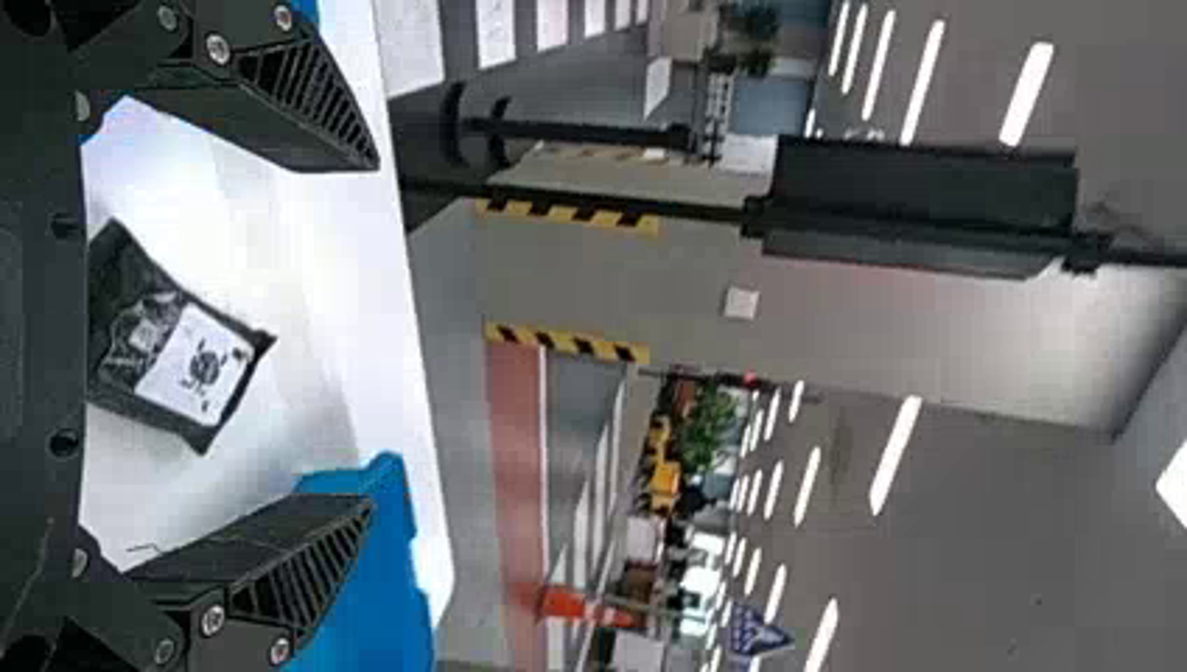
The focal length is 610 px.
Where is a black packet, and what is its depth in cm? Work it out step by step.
Pixel: (174, 357)
Edge pixels: (104, 407), (190, 292)
Apparent size = √((190 − 104)² + (407 − 292)²) = 144 px
Actual size ≈ 7.2 cm
Distance = focal length × actual size / apparent size = 610 × 7.2 / 144 = 30.5 cm
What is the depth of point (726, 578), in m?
9.809
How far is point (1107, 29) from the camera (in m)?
2.910
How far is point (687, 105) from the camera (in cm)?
1022.0
